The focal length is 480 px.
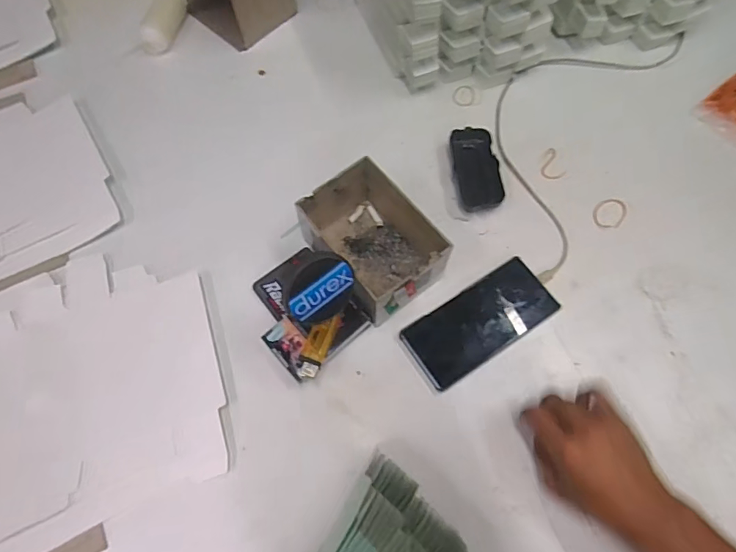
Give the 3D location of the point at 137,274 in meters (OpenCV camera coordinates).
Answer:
(-0.260, -0.002, 0.540)

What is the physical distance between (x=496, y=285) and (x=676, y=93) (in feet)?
1.270

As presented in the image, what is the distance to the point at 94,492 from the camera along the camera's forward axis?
0.455 m

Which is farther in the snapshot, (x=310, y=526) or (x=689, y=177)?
(x=689, y=177)

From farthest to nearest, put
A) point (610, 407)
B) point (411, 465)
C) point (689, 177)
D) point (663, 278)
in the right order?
point (689, 177) → point (663, 278) → point (411, 465) → point (610, 407)

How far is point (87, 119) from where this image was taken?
624mm

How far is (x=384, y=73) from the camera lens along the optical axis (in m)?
0.677

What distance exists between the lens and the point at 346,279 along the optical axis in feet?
1.377

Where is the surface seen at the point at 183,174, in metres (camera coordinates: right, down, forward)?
(-0.232, -0.128, 0.602)

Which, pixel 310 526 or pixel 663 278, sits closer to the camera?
pixel 310 526

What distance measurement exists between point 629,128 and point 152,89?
2.081 ft

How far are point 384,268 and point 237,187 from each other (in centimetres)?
21.4

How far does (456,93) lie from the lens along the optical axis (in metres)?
0.645

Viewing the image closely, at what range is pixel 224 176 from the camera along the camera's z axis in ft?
1.979

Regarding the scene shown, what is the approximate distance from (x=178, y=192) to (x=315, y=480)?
1.226 ft

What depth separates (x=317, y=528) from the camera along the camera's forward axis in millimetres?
452

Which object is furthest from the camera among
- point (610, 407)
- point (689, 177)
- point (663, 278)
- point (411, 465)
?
point (689, 177)

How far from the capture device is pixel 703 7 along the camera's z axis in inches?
25.44

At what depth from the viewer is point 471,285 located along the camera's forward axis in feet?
1.734

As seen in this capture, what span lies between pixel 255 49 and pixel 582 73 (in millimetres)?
454

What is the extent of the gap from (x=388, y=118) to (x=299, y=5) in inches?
9.87

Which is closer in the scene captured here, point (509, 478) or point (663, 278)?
point (509, 478)

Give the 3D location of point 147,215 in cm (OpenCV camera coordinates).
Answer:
(-26.5, -7.3, 57.5)
